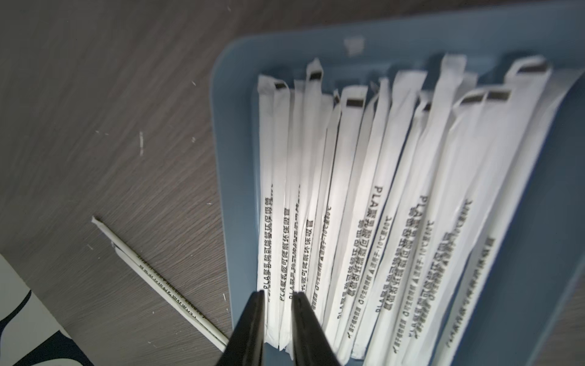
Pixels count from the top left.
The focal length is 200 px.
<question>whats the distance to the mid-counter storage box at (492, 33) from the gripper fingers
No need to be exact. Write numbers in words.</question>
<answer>fifteen centimetres</answer>
